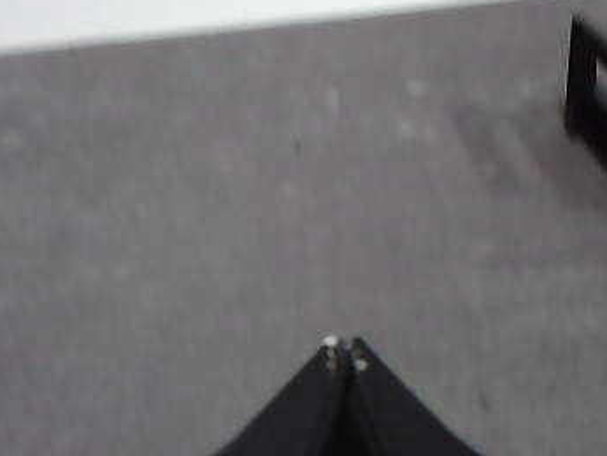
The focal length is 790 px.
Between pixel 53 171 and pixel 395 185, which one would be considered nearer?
pixel 395 185

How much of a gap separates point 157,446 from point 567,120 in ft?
1.105

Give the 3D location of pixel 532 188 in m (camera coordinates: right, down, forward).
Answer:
(0.134, -0.023, 0.460)

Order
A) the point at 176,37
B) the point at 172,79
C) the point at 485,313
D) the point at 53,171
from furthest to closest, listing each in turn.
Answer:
the point at 176,37
the point at 172,79
the point at 53,171
the point at 485,313

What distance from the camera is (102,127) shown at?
0.606 metres

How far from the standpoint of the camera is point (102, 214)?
49.3 cm

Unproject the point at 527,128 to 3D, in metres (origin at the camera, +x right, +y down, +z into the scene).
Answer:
(0.150, -0.066, 0.525)

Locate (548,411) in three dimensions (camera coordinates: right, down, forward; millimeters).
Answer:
(98, 74, 319)

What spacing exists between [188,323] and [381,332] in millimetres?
95

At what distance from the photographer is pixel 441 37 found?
0.686 metres

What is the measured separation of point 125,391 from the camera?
359 millimetres

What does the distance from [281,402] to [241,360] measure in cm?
26.3

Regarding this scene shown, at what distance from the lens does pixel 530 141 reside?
510mm

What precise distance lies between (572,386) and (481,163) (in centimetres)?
19.6

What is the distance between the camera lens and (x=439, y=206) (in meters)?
0.457

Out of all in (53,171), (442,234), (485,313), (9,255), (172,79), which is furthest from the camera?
(172,79)

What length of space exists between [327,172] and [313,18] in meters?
0.324

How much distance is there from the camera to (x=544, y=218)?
434 millimetres

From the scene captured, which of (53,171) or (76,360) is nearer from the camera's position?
(76,360)

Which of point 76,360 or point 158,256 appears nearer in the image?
point 76,360

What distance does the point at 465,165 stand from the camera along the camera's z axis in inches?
19.41

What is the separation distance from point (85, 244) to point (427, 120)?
0.244 metres

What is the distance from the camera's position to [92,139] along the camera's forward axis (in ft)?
1.921
